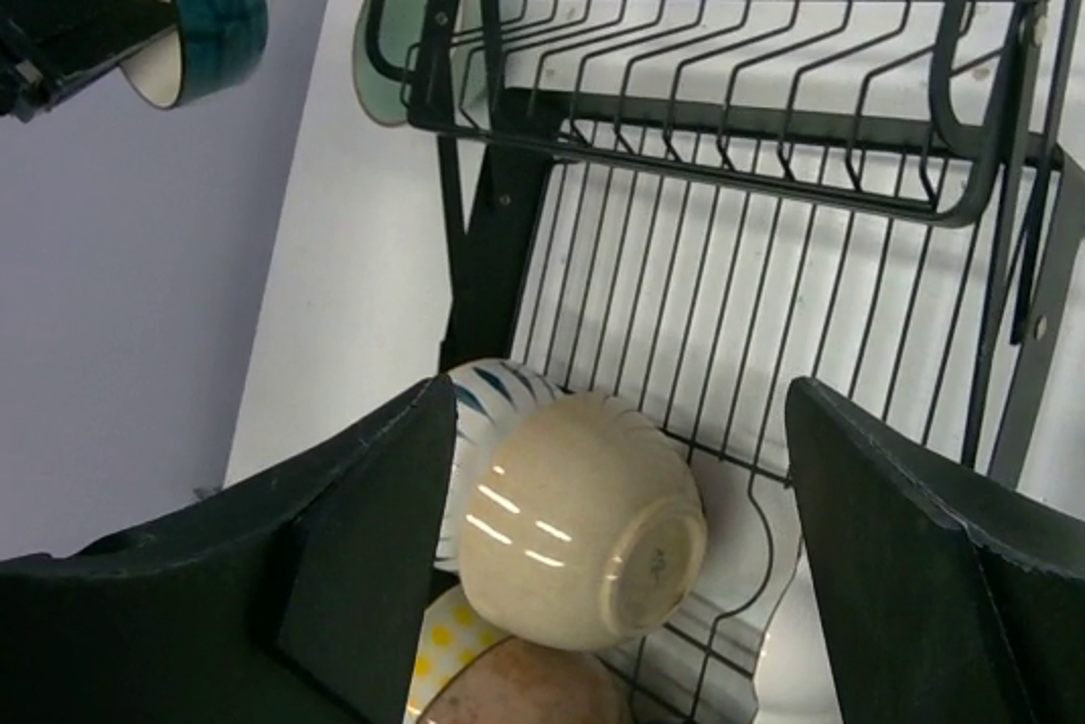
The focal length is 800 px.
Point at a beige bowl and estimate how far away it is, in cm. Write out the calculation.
Pixel: (581, 530)
Edge pixels: (526, 637), (648, 422)
Size in the image = sqrt((648 - 526)^2 + (637 - 422)^2) = 247 px
Physical size ≈ 10.3 cm
Distance = focal length * physical size / size in the image = 800 * 10.3 / 247 = 33.4 cm
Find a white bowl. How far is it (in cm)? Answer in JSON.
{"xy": [798, 700], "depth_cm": 28.0}
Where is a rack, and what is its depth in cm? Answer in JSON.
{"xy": [769, 57], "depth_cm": 38.9}
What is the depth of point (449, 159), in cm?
40.2
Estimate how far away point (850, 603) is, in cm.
10.7
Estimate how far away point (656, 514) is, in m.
0.324
